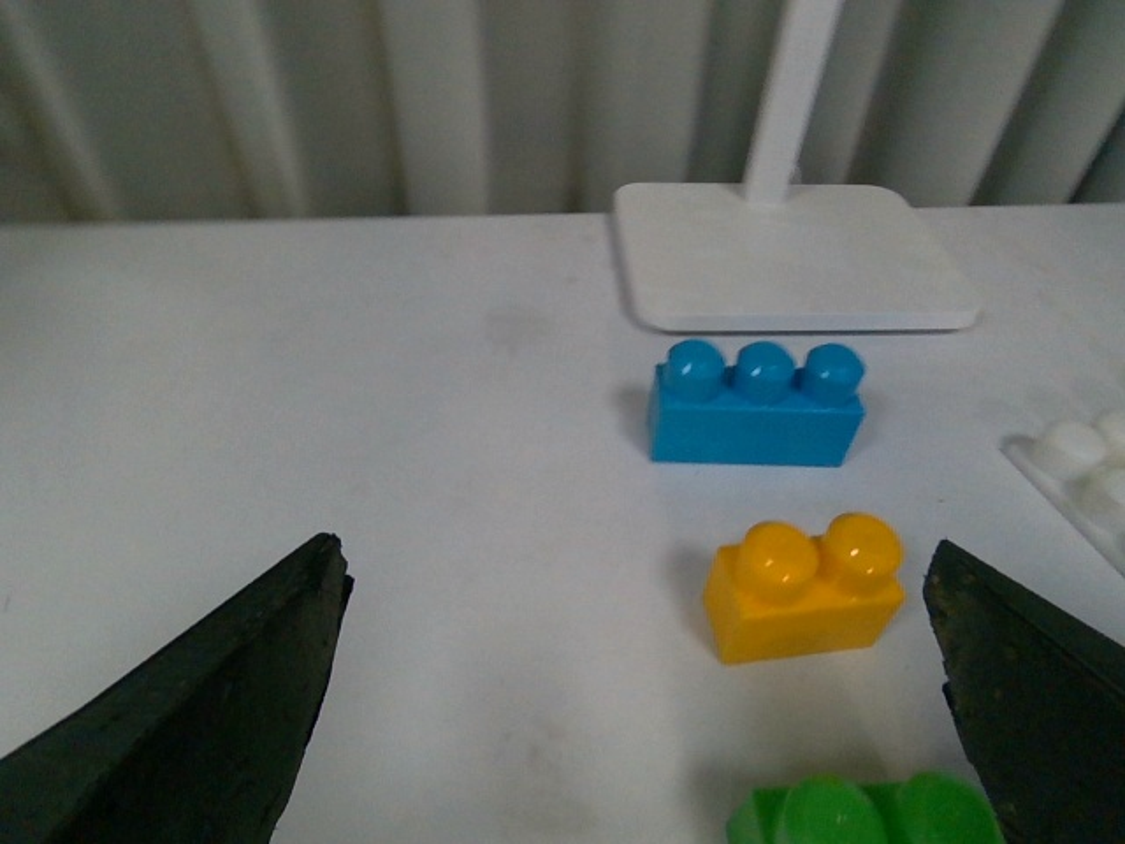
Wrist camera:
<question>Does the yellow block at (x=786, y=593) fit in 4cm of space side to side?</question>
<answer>no</answer>
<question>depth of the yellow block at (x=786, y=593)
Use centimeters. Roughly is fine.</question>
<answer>25</answer>
